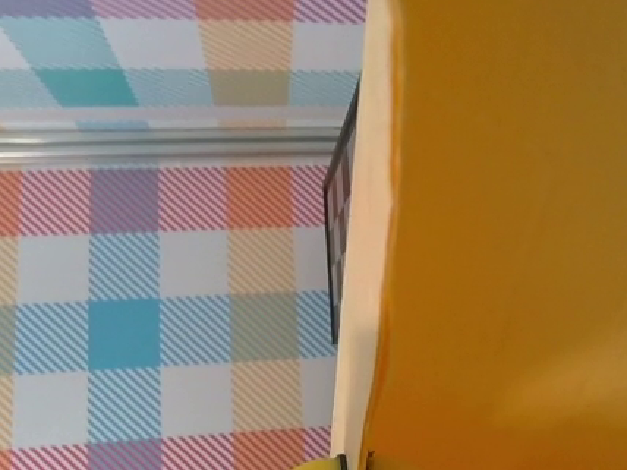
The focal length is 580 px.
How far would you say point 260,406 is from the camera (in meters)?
0.72

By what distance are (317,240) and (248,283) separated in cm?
10.8

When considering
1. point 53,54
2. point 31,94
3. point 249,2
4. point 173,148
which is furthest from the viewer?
point 173,148

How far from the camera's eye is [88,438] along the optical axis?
2.271 ft

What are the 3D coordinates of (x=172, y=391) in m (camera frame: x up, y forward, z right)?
(-0.196, 0.714, -0.175)

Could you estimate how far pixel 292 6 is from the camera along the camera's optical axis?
1.728 ft

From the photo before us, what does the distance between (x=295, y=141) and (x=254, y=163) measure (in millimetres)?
65

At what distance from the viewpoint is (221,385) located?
0.72 metres

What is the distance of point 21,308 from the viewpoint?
0.72 meters

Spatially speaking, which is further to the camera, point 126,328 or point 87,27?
point 126,328

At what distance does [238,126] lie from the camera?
0.77m

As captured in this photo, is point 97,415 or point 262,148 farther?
point 262,148

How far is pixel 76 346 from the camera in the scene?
2.359ft

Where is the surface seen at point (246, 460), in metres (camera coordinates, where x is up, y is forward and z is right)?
(-0.280, 0.699, -0.082)

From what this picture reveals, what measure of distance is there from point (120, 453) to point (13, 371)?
164 mm

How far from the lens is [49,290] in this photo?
0.73m

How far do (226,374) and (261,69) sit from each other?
0.37 meters
